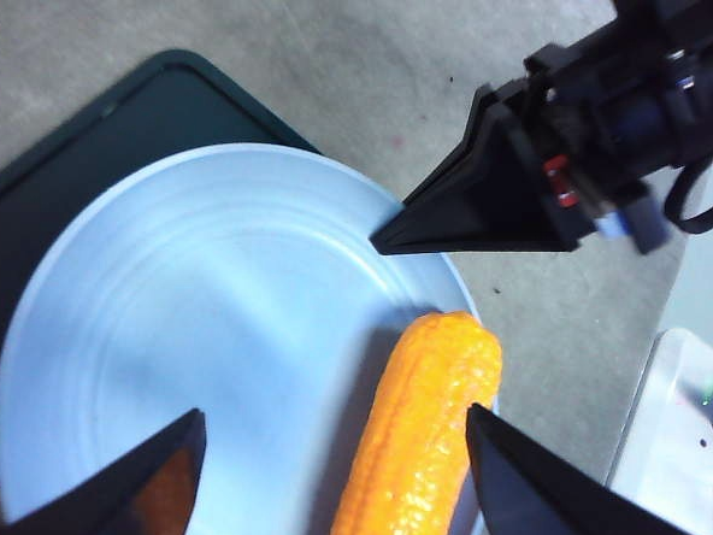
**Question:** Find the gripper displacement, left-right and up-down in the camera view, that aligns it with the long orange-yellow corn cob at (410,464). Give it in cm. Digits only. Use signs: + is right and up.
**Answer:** (2.9, -7.7)

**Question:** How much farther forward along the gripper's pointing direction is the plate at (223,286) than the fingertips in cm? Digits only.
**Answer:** 13.2

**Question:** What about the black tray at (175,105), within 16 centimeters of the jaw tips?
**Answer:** no

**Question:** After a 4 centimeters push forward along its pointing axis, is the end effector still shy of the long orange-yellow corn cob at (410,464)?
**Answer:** yes

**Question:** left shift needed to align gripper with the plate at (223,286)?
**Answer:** yes

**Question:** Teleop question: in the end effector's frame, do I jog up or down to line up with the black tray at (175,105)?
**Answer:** up

